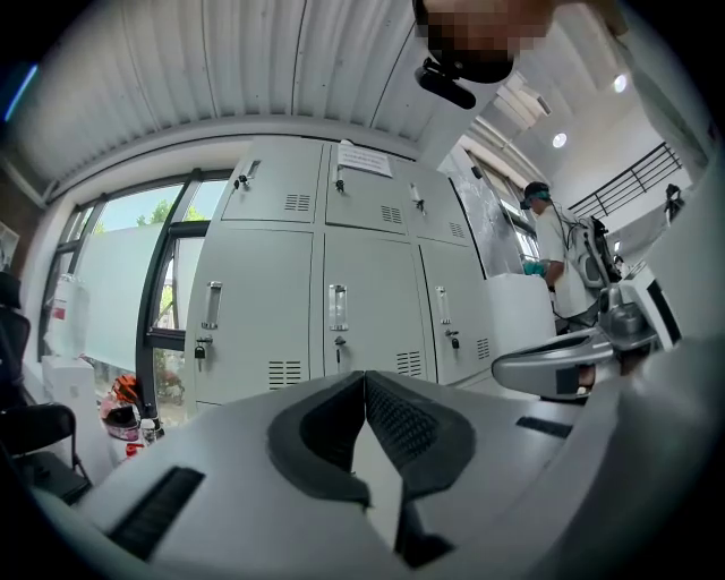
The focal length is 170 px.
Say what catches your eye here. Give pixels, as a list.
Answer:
- person (554, 245)

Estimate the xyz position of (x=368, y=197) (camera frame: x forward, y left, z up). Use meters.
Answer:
(0.496, -0.018, 0.288)

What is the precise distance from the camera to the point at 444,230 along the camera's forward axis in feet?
1.842

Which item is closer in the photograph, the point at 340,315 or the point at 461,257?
the point at 340,315

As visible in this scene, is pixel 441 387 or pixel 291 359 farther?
pixel 291 359

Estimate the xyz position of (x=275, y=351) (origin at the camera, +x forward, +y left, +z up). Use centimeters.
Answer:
(31.4, 17.7, -12.7)

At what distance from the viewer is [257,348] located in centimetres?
30.5

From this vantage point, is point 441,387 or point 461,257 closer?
point 441,387

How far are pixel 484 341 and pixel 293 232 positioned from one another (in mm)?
658

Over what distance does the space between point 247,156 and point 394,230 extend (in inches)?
21.86

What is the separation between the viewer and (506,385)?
10.1 cm

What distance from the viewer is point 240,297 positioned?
1.052 ft

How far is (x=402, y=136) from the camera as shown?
4.292 feet

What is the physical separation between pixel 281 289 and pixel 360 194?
0.369m

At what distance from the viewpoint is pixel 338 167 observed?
1.637 feet

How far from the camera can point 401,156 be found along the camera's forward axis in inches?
53.71

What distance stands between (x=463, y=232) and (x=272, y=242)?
2.172ft

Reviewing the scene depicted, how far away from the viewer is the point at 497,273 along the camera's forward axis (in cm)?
60.1
